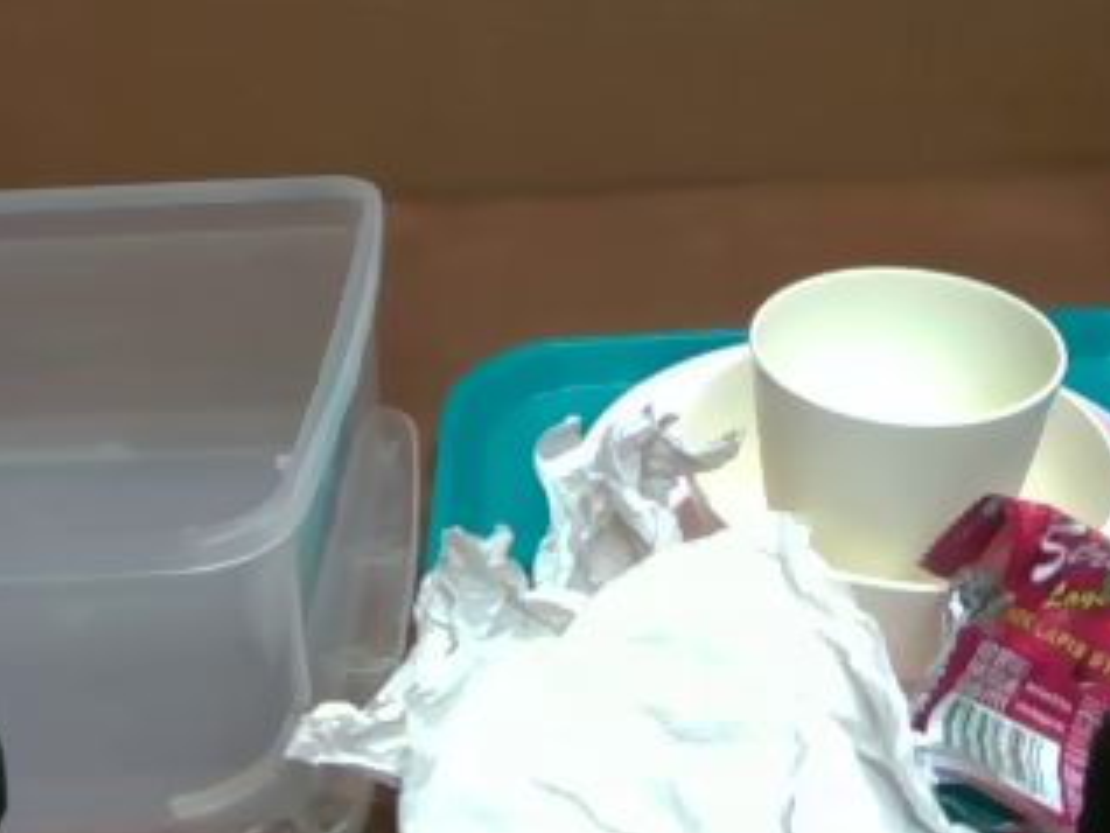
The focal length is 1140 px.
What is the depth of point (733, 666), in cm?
26.2
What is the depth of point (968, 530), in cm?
26.0
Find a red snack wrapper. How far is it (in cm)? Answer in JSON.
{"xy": [1083, 638], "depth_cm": 25.8}
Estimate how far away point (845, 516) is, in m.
0.27
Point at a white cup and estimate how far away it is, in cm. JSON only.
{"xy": [912, 358], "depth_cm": 30.4}
